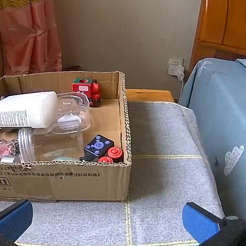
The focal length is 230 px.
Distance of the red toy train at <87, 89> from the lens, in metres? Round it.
approx. 0.43 m
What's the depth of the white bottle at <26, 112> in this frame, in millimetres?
approx. 294 mm
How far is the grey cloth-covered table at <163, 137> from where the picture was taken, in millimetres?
approx. 421 mm
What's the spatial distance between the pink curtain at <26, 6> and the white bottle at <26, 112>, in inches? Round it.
approx. 26 in
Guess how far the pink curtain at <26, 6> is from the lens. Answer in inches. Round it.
approx. 29 in
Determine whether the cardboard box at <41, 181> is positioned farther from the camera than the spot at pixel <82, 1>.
no
